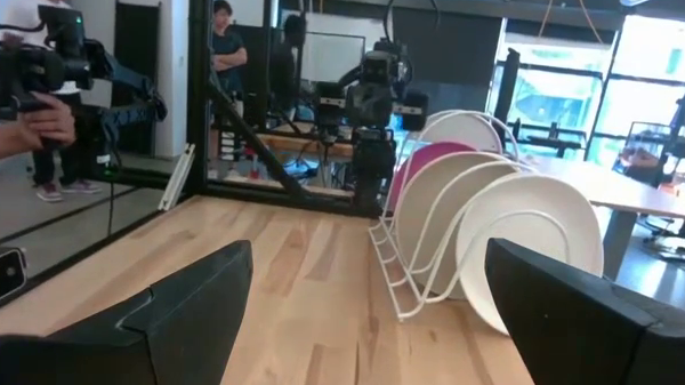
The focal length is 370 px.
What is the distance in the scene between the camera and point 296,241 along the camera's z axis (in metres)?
0.616

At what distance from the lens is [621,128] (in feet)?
13.310

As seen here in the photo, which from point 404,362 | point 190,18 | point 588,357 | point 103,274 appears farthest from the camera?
point 190,18

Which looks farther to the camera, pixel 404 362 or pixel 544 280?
pixel 404 362

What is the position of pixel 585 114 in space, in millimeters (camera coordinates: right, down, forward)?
(2770, -886, 4149)

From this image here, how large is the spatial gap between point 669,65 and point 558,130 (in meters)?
1.261

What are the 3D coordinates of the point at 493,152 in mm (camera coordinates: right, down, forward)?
(257, -68, 623)

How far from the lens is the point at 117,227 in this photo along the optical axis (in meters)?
0.608

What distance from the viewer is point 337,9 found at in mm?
4446

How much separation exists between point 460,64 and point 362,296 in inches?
174.31

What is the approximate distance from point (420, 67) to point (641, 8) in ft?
7.684

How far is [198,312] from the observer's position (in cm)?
7.4

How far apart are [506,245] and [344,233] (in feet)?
1.901

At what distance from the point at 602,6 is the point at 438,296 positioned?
4915mm

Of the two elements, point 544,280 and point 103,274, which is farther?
point 103,274

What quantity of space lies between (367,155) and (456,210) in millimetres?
290

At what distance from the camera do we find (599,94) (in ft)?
13.336

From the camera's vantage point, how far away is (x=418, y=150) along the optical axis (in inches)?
24.24

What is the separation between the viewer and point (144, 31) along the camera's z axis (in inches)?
151.53

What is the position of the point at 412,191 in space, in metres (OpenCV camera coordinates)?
(0.095, -0.002, 0.500)

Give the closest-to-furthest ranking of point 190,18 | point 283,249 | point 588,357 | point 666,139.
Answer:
point 588,357, point 283,249, point 190,18, point 666,139

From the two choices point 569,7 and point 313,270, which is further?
point 569,7

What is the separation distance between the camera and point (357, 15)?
4.420 meters
